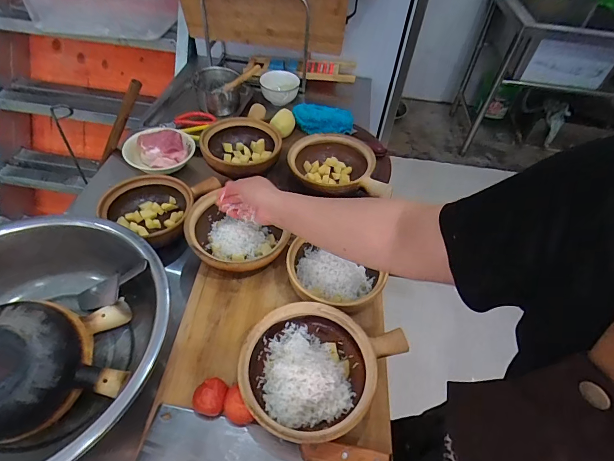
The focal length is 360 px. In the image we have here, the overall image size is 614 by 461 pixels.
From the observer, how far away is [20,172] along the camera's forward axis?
1354 millimetres

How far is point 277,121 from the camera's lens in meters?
0.870

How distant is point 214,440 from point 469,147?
261.8 centimetres

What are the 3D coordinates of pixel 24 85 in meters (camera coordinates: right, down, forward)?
(-1.033, -0.530, 1.319)

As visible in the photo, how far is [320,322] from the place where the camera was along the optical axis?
537 millimetres

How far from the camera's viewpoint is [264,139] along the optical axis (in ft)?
2.623

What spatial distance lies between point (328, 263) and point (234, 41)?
848mm

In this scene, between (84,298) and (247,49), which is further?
(247,49)

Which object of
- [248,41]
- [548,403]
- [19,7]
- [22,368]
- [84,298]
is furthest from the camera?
[19,7]

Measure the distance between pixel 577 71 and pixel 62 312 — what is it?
273.2 cm

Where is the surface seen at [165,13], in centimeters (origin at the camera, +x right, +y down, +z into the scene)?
(-45.9, -70.7, 117.4)

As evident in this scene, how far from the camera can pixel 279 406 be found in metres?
0.459

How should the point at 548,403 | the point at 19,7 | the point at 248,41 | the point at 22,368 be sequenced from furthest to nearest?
the point at 19,7, the point at 248,41, the point at 22,368, the point at 548,403

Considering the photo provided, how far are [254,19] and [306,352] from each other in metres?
0.919

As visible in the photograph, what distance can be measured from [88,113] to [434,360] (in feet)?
4.996

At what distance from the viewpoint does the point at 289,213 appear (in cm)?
51.0

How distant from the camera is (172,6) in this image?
3.839 ft

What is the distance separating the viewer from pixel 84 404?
49.0 centimetres

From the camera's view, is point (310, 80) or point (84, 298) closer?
point (84, 298)

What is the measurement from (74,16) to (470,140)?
7.857 ft

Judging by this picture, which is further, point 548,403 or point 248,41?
point 248,41

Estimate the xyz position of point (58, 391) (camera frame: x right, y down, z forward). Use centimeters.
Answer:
(-31.8, 20.6, 46.1)

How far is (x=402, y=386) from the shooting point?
4.262 feet
